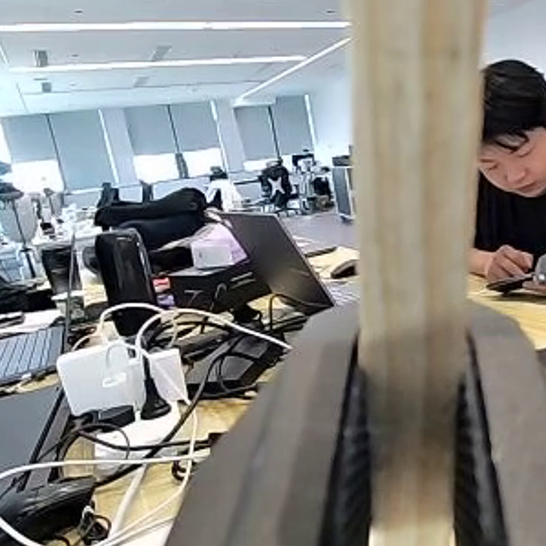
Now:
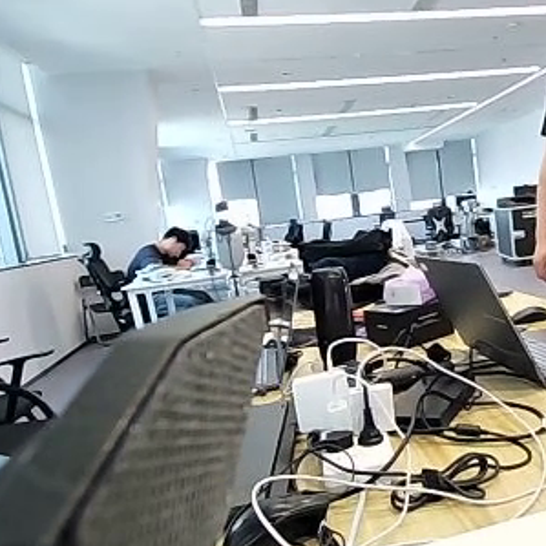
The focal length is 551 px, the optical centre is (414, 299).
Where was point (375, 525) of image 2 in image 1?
[155, 500]
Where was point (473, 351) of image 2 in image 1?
[289, 309]
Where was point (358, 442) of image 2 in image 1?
[141, 416]
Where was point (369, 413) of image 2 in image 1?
[152, 384]
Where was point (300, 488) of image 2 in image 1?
[65, 475]
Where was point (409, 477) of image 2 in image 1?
[193, 444]
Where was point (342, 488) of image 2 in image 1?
[114, 468]
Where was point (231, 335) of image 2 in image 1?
moved
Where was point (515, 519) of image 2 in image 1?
hidden
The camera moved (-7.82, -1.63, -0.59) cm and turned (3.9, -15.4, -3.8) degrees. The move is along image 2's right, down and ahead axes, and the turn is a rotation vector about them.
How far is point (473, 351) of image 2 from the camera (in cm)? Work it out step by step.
In image 1: (289, 309)
Lens distortion: small
With the camera's turn undone = (289, 309) rotated by (-3.9, 15.4, 3.8) degrees = (437, 343)
Shift in x = 437 - 473 = -36 px
Pixels from centre = 437 - 414 = 23 px
Depth = (focal length * move right - pixels from centre * move ahead) / shift = (551 * (-7.82) - 23 * (-0.59)) / (-36) = (-4308.82 - (-13.57)) / (-36) = -4295.25 / (-36) = 119.3 cm
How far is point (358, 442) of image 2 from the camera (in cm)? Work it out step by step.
In image 1: (141, 416)
Lens distortion: small
With the camera's turn undone = (141, 416) rotated by (-3.9, 15.4, 3.8) degrees = (297, 431)
Shift in x = 297 - 358 = -61 px
Pixels from centre = 297 - 414 = -117 px
Depth = (focal length * move right - pixels from centre * move ahead) / shift = (551 * (-7.82) - (-117) * (-0.59)) / (-61) = (-4308.82 - 69.03) / (-61) = -4377.85 / (-61) = 71.8 cm
